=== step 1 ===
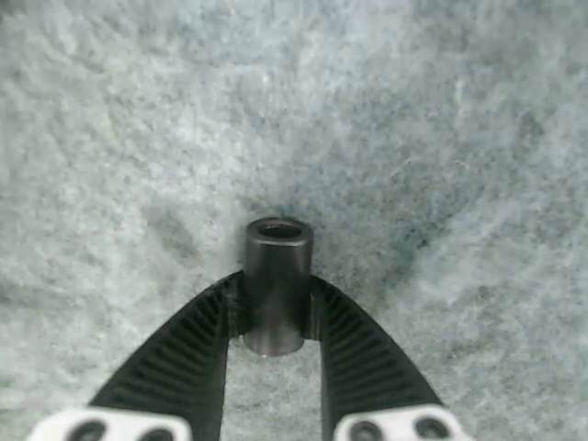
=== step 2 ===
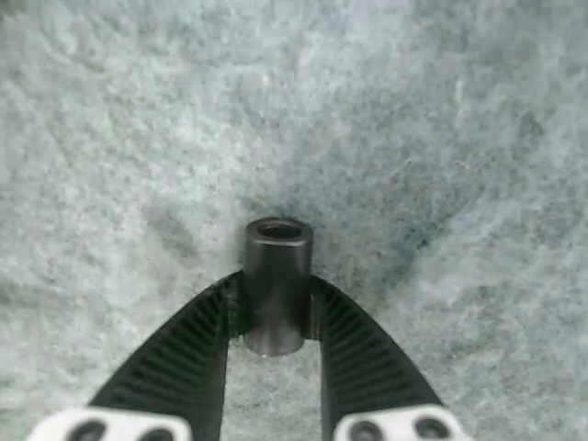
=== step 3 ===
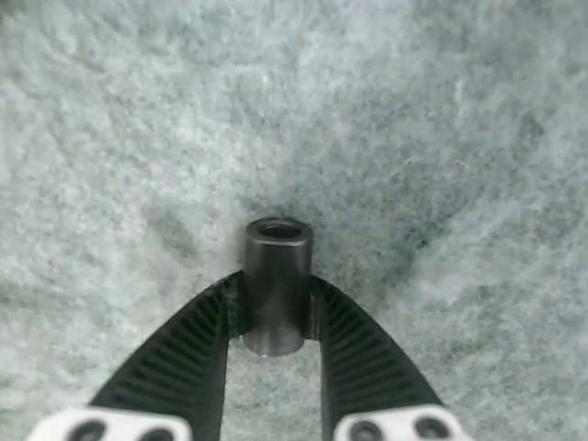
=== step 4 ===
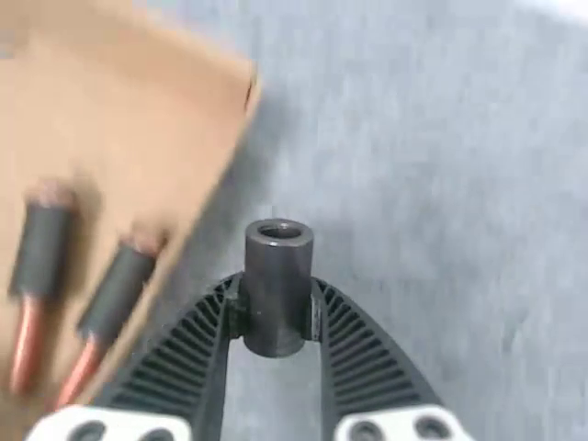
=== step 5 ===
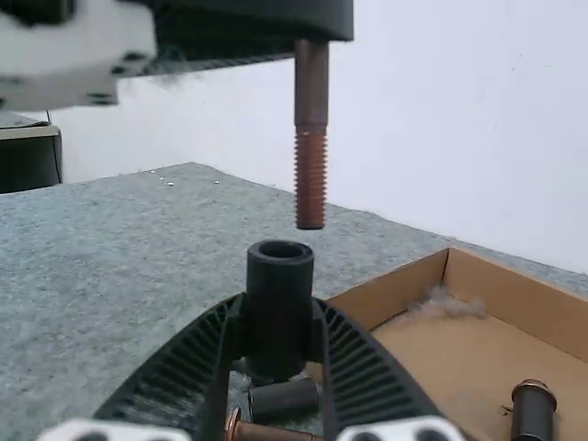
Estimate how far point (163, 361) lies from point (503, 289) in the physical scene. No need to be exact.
About 28 centimetres.
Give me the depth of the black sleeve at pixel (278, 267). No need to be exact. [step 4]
About 11 centimetres.
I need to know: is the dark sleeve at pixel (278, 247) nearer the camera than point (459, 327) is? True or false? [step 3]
True.
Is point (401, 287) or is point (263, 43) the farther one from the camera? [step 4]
Point (263, 43).
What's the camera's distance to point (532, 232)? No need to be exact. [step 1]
About 12 centimetres.
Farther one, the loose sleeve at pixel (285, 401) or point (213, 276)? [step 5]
Point (213, 276).
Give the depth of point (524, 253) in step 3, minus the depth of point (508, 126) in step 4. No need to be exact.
-14 centimetres.
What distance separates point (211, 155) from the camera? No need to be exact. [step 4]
About 21 centimetres.
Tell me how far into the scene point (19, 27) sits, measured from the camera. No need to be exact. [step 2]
About 10 centimetres.
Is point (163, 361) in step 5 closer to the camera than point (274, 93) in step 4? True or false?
True.
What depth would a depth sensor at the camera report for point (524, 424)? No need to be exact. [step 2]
About 14 centimetres.
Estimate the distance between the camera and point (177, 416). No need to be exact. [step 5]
About 8 centimetres.
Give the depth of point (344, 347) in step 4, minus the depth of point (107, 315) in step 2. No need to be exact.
-3 centimetres.
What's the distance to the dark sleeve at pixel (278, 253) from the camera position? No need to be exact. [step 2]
About 10 centimetres.
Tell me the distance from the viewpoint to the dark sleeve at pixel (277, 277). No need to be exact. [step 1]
About 10 centimetres.
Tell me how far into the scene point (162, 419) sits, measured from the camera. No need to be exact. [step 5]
About 8 centimetres.
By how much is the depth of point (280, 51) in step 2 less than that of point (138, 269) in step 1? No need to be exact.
2 centimetres.
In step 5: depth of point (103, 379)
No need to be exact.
About 24 centimetres.
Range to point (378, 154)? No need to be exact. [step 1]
About 11 centimetres.
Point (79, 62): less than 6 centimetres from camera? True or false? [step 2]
False.
